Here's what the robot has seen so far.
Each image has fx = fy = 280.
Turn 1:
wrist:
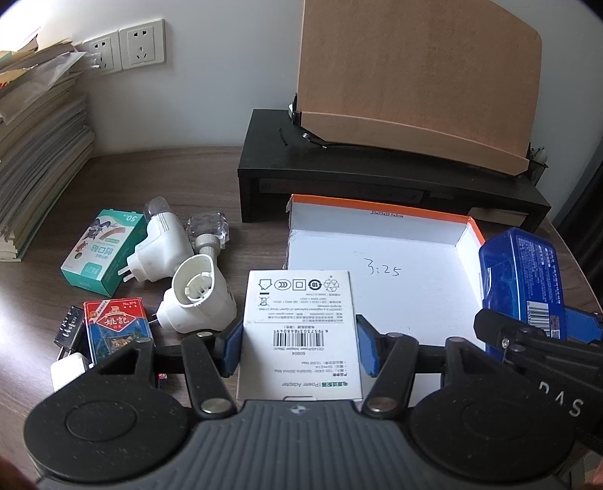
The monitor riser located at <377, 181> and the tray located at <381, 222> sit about 5 centimetres from each other.
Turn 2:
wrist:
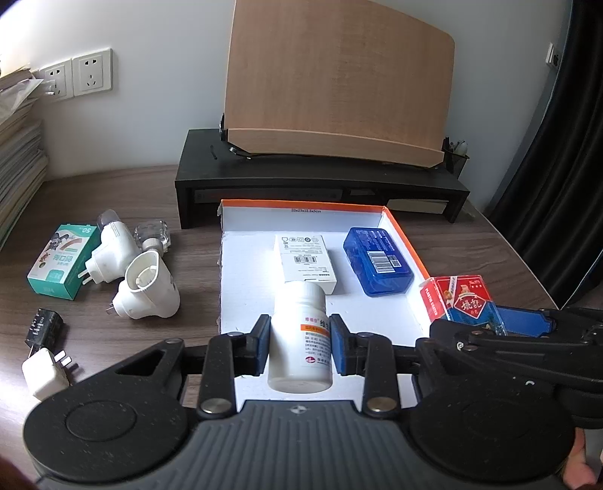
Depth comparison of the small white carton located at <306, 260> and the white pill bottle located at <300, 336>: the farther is the small white carton.
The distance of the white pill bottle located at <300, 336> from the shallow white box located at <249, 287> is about 19 centimetres.
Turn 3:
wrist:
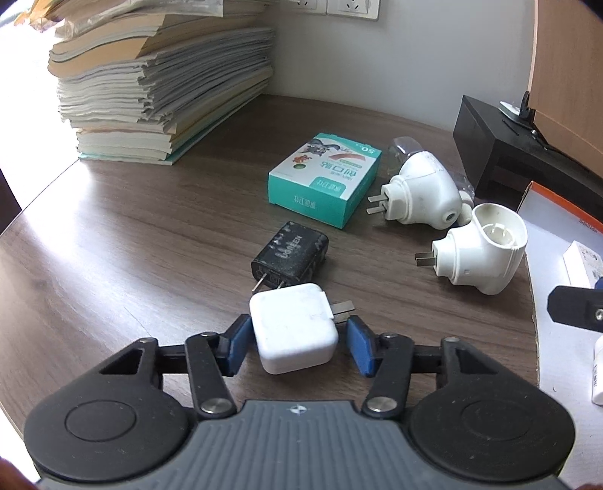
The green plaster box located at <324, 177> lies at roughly 22 centimetres from the camera.
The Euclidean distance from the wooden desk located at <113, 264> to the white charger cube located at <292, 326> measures 16 centimetres.
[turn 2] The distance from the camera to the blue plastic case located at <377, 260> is 33 centimetres.
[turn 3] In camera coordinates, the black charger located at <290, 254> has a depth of 18 centimetres.
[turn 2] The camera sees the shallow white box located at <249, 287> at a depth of 31 centimetres.
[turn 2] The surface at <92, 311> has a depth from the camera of 25 centimetres.
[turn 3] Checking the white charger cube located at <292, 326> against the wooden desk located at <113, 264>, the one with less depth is the white charger cube.
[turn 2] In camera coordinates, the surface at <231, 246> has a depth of 35 centimetres.
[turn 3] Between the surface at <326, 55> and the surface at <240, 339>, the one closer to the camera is the surface at <240, 339>.
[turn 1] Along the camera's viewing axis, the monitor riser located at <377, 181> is 30 centimetres out.
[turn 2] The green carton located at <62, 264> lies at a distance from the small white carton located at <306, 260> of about 29 centimetres.
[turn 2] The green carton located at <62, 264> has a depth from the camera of 24 centimetres.
